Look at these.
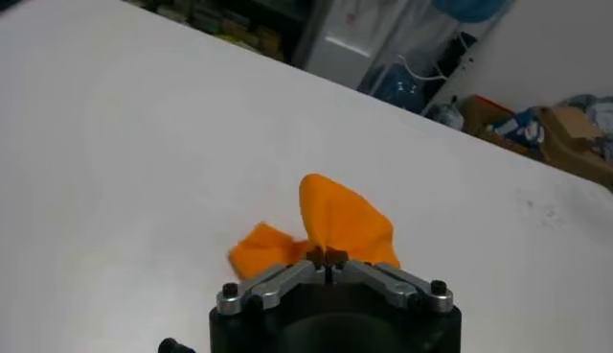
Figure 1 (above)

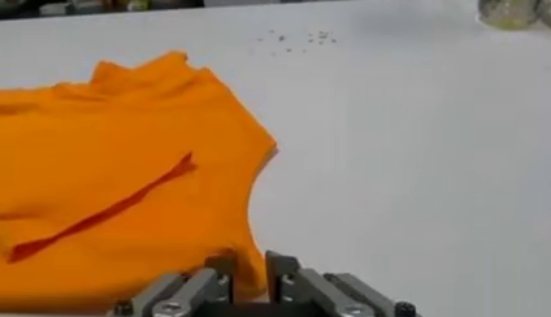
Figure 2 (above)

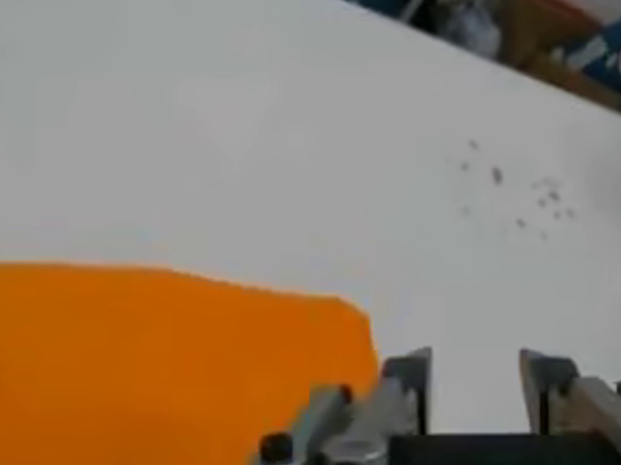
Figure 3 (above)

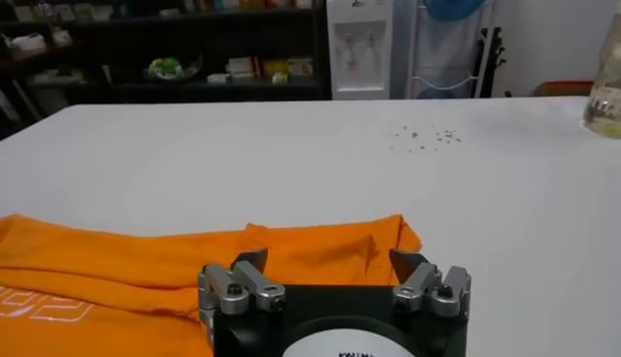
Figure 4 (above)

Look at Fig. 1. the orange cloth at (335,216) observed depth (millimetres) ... 263
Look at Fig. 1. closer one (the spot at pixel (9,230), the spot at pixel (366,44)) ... spot at pixel (9,230)
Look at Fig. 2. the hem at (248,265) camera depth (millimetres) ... 269
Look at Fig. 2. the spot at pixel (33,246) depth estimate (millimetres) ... 286
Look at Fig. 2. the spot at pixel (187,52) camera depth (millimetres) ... 566
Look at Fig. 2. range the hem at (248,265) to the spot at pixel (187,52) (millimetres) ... 376
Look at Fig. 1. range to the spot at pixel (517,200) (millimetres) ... 576
